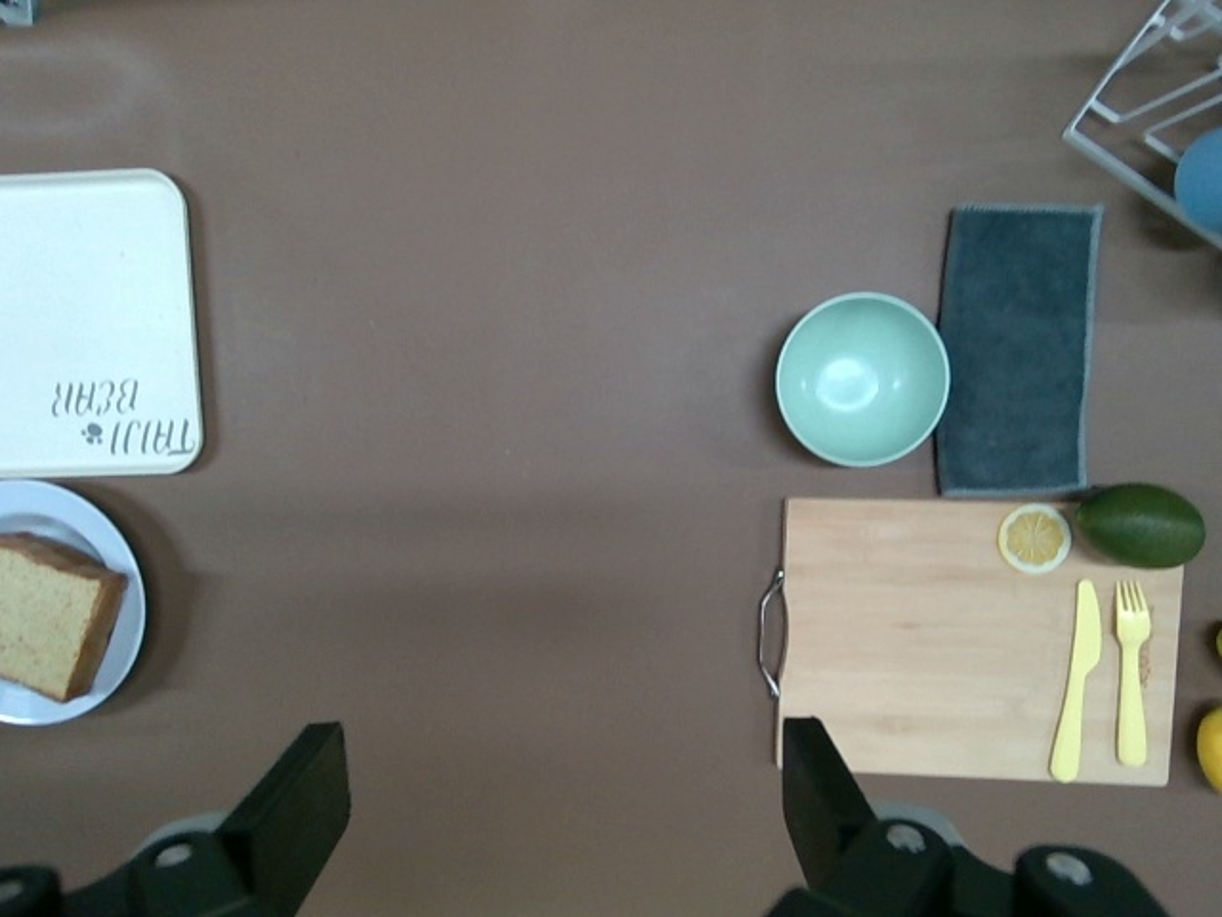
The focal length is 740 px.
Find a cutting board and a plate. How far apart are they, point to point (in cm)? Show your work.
Cutting board: at (927, 650), depth ≈ 62.4 cm
Plate: at (48, 511), depth ≈ 64.5 cm
Offset in the image plane ≈ 77.3 cm
Depth offset = 64.5 - 62.4 = 2.1 cm
Distance = √(offset in the image plane² + depth offset²) = √(77.3² + 2.1²) = 77.3 cm
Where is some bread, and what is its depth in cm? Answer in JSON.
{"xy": [62, 600], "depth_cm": 60.7}
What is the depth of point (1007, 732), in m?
0.625
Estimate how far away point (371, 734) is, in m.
0.669
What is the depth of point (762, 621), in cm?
63.7
